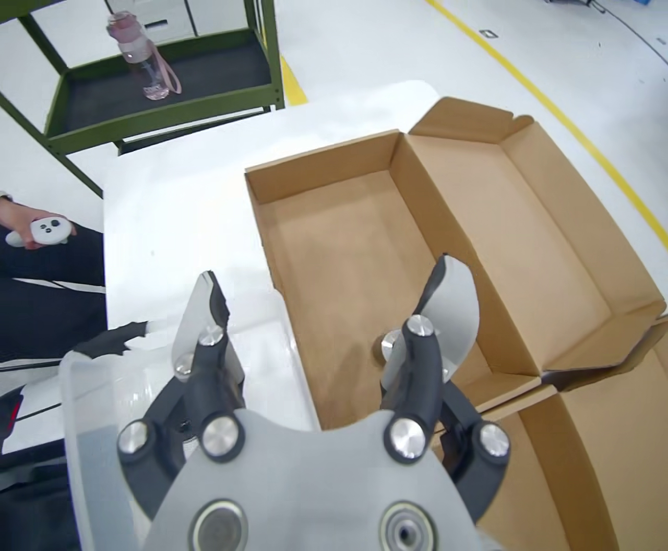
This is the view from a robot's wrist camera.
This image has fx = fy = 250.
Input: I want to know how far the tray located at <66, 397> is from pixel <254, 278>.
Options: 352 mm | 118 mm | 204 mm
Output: 204 mm
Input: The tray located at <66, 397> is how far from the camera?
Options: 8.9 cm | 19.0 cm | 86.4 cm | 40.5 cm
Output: 19.0 cm
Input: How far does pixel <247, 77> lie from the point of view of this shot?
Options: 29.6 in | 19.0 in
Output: 29.6 in
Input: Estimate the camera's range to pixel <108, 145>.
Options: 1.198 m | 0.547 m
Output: 1.198 m
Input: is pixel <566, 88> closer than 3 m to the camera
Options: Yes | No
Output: Yes
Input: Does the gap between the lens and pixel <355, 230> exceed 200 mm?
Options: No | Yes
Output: Yes
